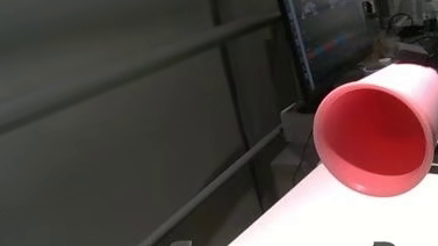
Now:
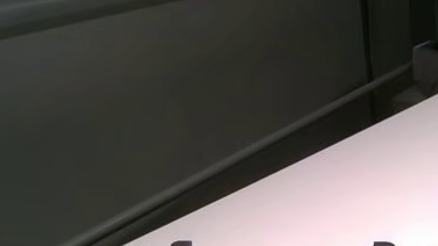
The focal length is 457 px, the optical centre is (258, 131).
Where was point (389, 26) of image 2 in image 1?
[256, 92]
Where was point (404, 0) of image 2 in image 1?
[265, 67]
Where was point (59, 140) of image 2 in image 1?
out of view
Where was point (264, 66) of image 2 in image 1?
[144, 153]
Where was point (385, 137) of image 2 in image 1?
[279, 225]
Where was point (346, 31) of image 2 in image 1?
[218, 105]
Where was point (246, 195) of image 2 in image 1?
out of view
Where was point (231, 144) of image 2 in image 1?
[122, 239]
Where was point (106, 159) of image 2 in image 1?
out of view
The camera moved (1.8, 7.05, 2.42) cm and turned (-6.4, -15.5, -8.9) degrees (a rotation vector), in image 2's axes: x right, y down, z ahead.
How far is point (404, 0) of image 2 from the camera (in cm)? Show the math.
Match in image 1: (265, 67)
Lens distortion: small
With the camera's turn undone = (265, 67) rotated by (6.4, 15.5, 8.9) degrees = (409, 22)
Disparity in y = 22 − 0 = 22 px
Pixels from centre = 22 − 131 = -109 px
Depth = (focal length × move down − pixels from centre × move ahead) ÷ disparity = (457 × 7.05 − (-109) × 2.42) ÷ 22 = (3221.85 − (-263.78)) ÷ 22 = 3485.63 ÷ 22 = 158.4 cm
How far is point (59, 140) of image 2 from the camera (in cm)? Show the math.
Match in image 1: out of view, so can't triangulate
Depth ≈ 84.5 cm
